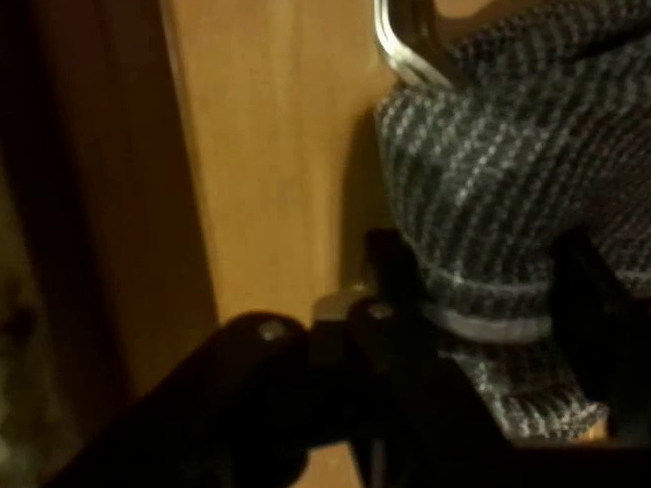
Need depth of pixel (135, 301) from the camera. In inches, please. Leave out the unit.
5.5
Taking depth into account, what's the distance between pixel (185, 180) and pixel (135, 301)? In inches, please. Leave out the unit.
1.0
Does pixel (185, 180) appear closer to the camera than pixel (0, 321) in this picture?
Nope.
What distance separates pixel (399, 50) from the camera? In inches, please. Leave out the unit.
6.1
